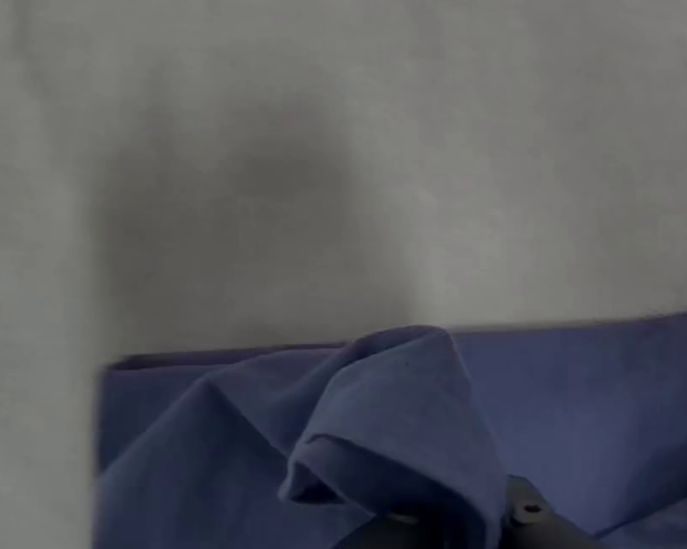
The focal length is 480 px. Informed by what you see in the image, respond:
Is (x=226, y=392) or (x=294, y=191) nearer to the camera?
(x=226, y=392)

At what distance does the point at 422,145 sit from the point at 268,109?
0.255 feet

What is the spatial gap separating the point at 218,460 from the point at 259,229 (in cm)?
9.5

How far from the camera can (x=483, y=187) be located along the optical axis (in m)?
0.230

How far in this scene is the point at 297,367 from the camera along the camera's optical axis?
0.180 m

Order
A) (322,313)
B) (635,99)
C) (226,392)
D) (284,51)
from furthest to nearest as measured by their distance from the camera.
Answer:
(635,99), (284,51), (322,313), (226,392)

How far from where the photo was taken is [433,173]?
0.228 metres

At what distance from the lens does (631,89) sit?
0.884 feet

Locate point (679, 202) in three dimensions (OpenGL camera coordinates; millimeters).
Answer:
(208, 47, -249)

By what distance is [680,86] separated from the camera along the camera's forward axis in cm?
28.1

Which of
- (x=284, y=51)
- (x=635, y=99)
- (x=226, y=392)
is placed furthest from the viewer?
(x=635, y=99)

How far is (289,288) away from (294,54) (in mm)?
123

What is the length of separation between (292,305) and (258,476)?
0.227ft

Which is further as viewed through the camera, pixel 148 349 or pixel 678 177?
pixel 678 177

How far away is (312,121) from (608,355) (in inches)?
7.14

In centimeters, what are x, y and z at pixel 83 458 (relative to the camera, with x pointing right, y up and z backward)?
(-10.6, -7.0, -16.9)

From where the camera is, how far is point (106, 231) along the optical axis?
19.7 cm

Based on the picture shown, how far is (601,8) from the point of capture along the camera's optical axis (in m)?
0.290

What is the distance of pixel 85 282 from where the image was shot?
0.620 feet

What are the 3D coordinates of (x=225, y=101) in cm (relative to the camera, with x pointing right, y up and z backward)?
(-6.0, 8.1, -22.3)

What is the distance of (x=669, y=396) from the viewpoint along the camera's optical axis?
0.643 ft

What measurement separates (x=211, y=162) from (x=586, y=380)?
0.647 feet
